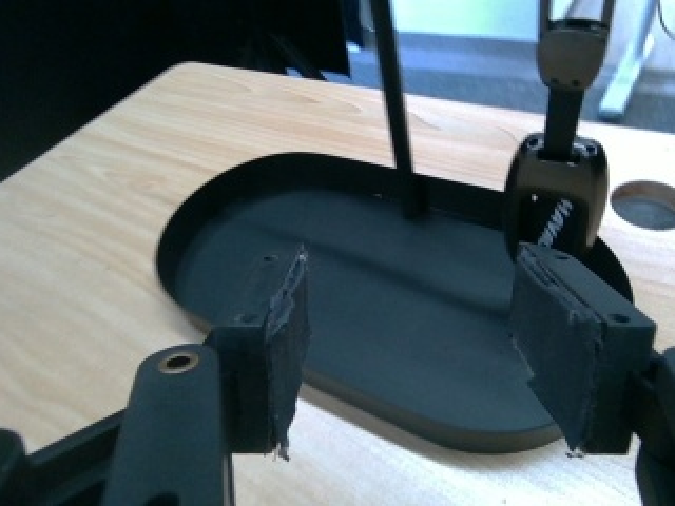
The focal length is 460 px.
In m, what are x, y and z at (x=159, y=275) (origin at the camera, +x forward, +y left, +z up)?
(0.303, 0.114, -0.014)

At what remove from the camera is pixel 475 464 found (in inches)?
8.33

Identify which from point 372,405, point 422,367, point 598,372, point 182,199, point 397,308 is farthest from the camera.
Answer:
point 182,199

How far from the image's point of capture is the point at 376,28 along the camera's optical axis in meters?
0.225

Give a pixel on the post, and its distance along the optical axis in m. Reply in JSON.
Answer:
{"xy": [395, 104], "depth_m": 0.254}

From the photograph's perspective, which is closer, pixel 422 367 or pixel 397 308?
pixel 422 367

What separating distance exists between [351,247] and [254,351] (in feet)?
0.816

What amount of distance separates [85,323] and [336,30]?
48.49 inches

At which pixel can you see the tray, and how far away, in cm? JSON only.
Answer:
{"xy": [241, 222], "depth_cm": 36.0}

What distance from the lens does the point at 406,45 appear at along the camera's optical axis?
179.4 cm

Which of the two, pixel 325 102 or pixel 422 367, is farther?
pixel 325 102

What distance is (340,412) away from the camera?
0.801ft

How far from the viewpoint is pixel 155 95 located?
21.39 inches

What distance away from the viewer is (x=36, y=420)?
0.926ft

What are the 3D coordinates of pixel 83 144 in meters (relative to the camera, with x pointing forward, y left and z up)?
(0.497, 0.265, 0.114)

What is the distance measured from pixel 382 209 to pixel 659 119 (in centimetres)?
132.4

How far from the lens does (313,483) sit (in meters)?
0.224

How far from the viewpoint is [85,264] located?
1.205ft

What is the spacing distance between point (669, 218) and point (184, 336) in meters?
0.330
